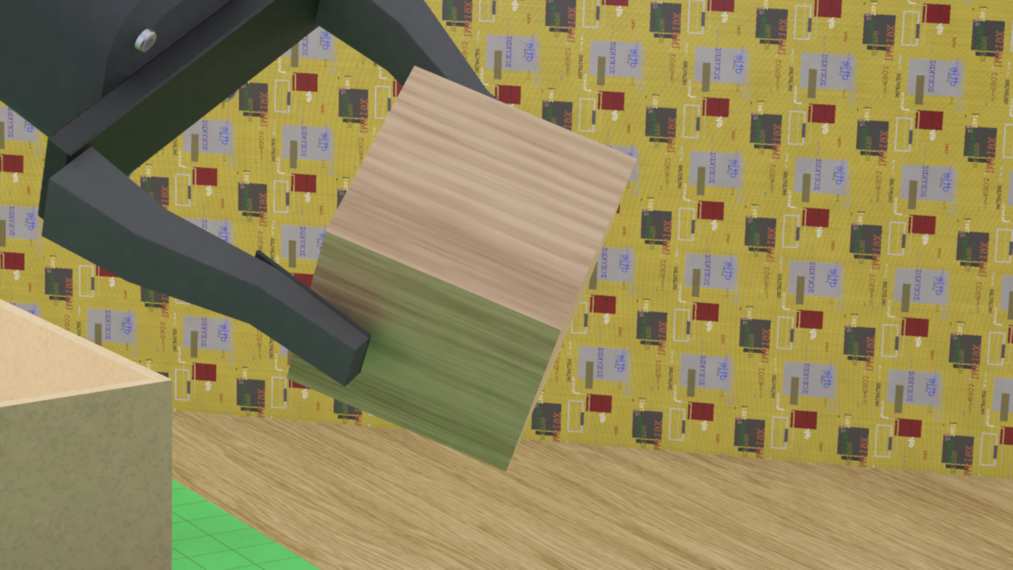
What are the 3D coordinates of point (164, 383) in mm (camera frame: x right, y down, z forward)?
(-129, 37, 1035)

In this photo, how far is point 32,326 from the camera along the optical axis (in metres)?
1.114

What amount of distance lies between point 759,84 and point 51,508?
11.181 feet

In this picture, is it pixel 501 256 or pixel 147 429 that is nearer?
pixel 501 256

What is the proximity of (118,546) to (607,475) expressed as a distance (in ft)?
11.027

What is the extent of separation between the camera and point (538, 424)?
454.8 centimetres

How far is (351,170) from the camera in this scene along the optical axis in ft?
14.780

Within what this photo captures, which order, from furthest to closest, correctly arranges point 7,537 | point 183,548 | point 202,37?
point 183,548 > point 7,537 > point 202,37

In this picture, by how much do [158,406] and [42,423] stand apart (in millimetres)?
49

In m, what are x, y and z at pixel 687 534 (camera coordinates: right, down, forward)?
(0.272, 0.375, 4.106)

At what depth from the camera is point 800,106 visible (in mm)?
4348

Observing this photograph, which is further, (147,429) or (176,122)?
(147,429)

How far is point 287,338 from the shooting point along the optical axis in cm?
53.0

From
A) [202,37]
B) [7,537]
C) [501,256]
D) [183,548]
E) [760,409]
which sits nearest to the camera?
[501,256]

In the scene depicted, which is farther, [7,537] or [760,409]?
[760,409]

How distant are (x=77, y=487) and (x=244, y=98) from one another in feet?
11.546

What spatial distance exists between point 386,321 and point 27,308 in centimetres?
421.2

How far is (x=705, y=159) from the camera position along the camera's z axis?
14.420 ft

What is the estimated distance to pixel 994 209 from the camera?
4331mm

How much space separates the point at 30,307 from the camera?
4662mm

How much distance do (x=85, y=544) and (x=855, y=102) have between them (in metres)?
3.400

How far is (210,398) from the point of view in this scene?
4.641 m

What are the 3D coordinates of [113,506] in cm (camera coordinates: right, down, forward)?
(-14.8, 8.4, 103.3)
